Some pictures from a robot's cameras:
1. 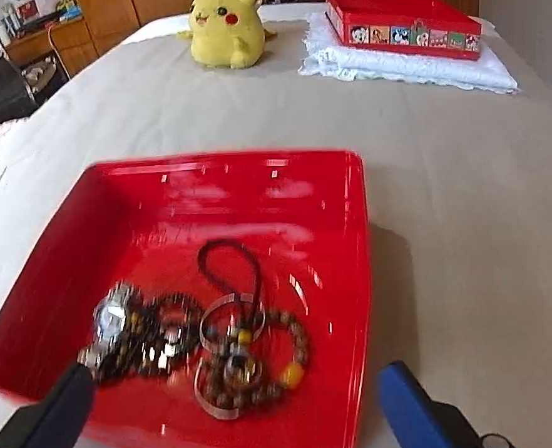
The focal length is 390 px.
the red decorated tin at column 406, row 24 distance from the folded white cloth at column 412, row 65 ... 79 mm
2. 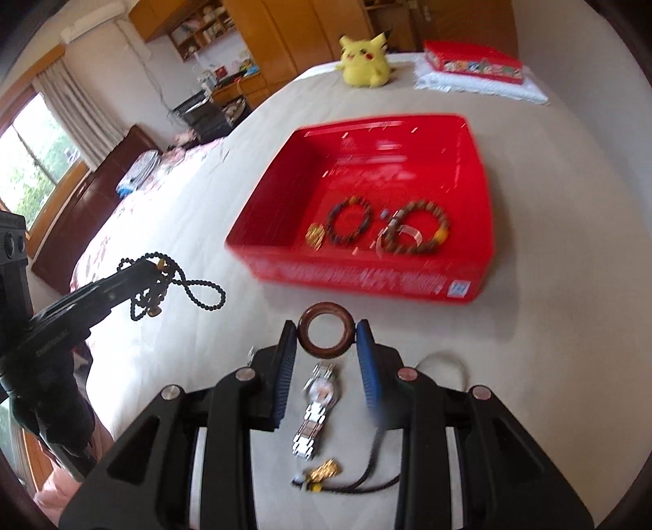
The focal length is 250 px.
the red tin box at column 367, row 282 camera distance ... 214 mm
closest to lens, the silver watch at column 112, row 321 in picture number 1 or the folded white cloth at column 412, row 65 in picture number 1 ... The silver watch
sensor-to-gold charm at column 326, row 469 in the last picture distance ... 158 mm
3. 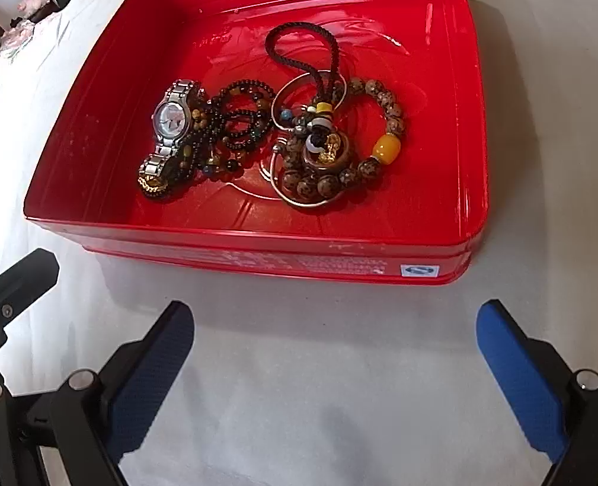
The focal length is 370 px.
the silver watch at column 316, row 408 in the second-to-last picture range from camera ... 190 mm
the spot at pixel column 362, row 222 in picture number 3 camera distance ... 183 mm
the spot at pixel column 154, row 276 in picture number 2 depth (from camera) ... 142 mm
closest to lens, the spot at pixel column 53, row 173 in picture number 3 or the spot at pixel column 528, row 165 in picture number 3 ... The spot at pixel column 528, row 165 in picture number 3
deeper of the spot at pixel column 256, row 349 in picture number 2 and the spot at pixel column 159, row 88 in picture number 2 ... The spot at pixel column 159, row 88 in picture number 2
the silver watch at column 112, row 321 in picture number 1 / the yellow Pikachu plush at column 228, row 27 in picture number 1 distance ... 476 mm
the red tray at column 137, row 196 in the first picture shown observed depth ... 358 mm
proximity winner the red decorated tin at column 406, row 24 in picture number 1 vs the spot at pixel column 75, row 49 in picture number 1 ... The red decorated tin at column 406, row 24 in picture number 1
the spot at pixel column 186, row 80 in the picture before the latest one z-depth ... 2037 mm
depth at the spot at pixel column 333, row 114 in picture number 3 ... 184 mm
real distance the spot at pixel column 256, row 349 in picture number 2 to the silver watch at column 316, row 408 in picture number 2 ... 91 mm
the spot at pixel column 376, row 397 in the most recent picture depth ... 155 mm
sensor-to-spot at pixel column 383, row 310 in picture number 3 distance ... 167 mm
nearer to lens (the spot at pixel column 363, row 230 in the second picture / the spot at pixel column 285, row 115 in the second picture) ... The spot at pixel column 363, row 230 in the second picture
